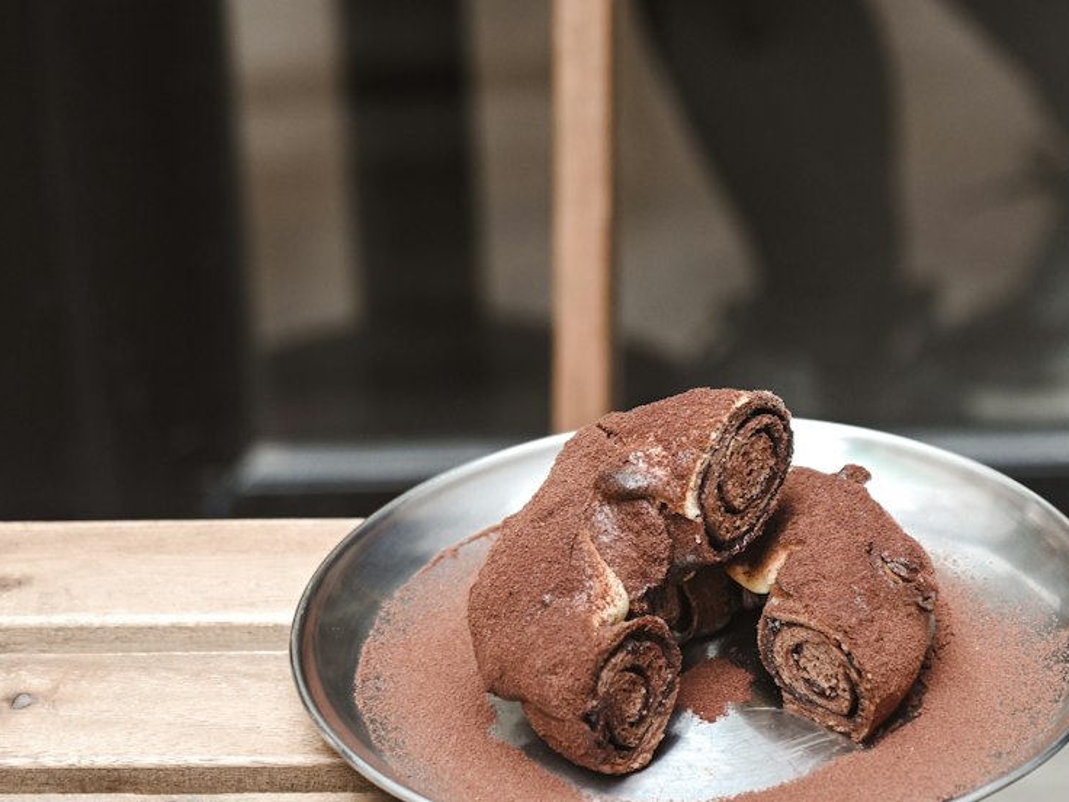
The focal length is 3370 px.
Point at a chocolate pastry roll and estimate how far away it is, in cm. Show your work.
Position in the image: (577, 631)
Endpoints: (539, 491), (620, 776)
Span in the image = √((620 - 539)² + (776 - 491)²) = 296 px
Real span ≈ 7.8 cm
Distance from the camera = focal length · real span / span in the image = 3370 · 7.8 / 296 = 88.8 cm
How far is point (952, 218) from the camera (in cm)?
202.0
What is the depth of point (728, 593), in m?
0.949
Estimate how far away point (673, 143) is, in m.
2.021
